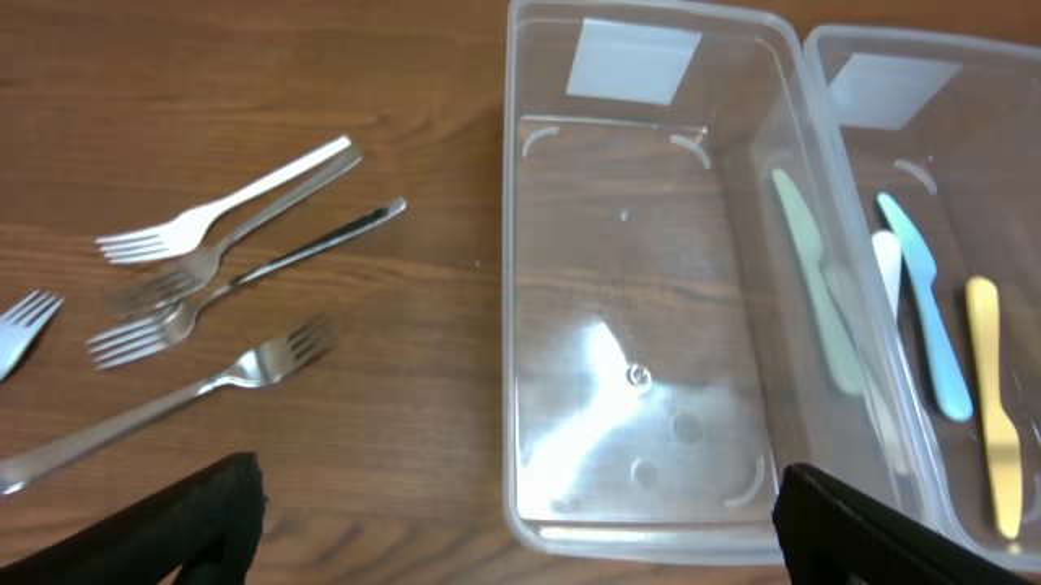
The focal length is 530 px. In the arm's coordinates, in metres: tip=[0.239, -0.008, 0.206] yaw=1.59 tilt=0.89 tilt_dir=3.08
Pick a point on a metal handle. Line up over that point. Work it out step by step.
Metal handle: pixel (38, 462)
Going straight down, the gripper lands at: (475, 519)
Gap right in the image: about -0.232 m
Gap up in the image: about 0.023 m
Image right, in the arm's axes = (cos(yaw), sin(yaw)) = (cos(1.59), sin(1.59)) = (-0.019, 1.000)
Image up, in the arm's axes = (-sin(yaw), cos(yaw)) = (-1.000, -0.019)
Move = gap right * image right + gap up * image up = -0.232 * (-0.019, 1.000) + 0.023 * (-1.000, -0.019) = (-0.019, -0.232) m
Target = tip + move = (0.239, -0.008) + (-0.019, -0.232) = (0.220, -0.240) m
Length of the move = sqrt((-0.019)^2 + (-0.232)^2) = 0.233 m
Lined up before the move (within 0.02 m)? 0.233 >= 0.02, so no
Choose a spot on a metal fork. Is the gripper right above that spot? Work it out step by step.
Metal fork: pixel (280, 356)
Going straight down, the gripper lands at: (475, 519)
Gap right in the image: about -0.118 m
Gap up in the image: about 0.086 m
Image right, in the arm's axes = (cos(yaw), sin(yaw)) = (cos(1.59), sin(1.59)) = (-0.019, 1.000)
Image up, in the arm's axes = (-sin(yaw), cos(yaw)) = (-1.000, -0.019)
Move = gap right * image right + gap up * image up = -0.118 * (-0.019, 1.000) + 0.086 * (-1.000, -0.019) = (-0.084, -0.120) m
Target = tip + move = (0.239, -0.008) + (-0.084, -0.120) = (0.155, -0.128) m
Length of the move = sqrt((-0.084)^2 + (-0.120)^2) = 0.146 m
Lined up (within 0.02 m)? 0.146 >= 0.02, so no
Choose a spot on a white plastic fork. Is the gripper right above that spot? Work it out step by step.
White plastic fork: pixel (30, 314)
Going straight down, the gripper lands at: (475, 519)
Gap right in the image: about -0.265 m
Gap up in the image: about 0.105 m
Image right, in the arm's axes = (cos(yaw), sin(yaw)) = (cos(1.59), sin(1.59)) = (-0.019, 1.000)
Image up, in the arm's axes = (-sin(yaw), cos(yaw)) = (-1.000, -0.019)
Move = gap right * image right + gap up * image up = -0.265 * (-0.019, 1.000) + 0.105 * (-1.000, -0.019) = (-0.100, -0.267) m
Target = tip + move = (0.239, -0.008) + (-0.100, -0.267) = (0.139, -0.275) m
Length of the move = sqrt((-0.100)^2 + (-0.267)^2) = 0.285 m
Lined up (within 0.02 m)? 0.285 >= 0.02, so no
